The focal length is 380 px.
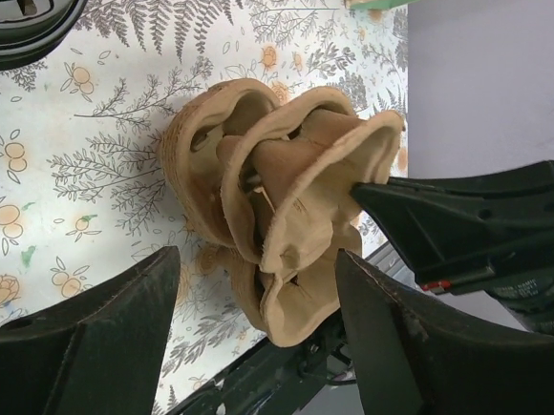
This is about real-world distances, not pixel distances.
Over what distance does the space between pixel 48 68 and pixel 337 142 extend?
0.17m

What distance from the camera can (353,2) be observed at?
1.440 feet

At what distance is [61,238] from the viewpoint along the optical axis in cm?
22.8

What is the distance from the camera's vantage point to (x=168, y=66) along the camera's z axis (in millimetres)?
274

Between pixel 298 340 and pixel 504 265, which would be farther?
pixel 298 340

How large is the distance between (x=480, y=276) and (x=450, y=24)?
49.4cm

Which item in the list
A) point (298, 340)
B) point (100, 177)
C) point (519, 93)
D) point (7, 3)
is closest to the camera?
point (7, 3)

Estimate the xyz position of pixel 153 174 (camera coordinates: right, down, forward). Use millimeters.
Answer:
(-92, -25, 274)

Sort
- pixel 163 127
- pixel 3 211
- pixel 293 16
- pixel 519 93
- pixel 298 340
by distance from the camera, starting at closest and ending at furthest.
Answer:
pixel 3 211 < pixel 163 127 < pixel 298 340 < pixel 293 16 < pixel 519 93

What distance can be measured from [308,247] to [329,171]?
5.3cm

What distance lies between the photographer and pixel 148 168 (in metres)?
0.27

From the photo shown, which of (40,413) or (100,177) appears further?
(100,177)

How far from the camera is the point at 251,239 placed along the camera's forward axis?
0.22 meters

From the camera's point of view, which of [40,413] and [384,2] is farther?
[384,2]

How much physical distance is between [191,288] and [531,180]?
0.26 metres

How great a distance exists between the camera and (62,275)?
0.757 feet

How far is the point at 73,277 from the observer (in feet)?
0.77

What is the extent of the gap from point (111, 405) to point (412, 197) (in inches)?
8.26

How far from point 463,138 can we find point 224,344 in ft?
1.68

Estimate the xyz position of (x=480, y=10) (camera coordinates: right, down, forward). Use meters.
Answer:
(0.299, -0.289, 0.562)

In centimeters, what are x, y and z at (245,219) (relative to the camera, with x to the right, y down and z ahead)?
(-1.8, 0.7, 21.5)

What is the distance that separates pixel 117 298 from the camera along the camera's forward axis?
0.09 meters

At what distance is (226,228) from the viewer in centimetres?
24.6
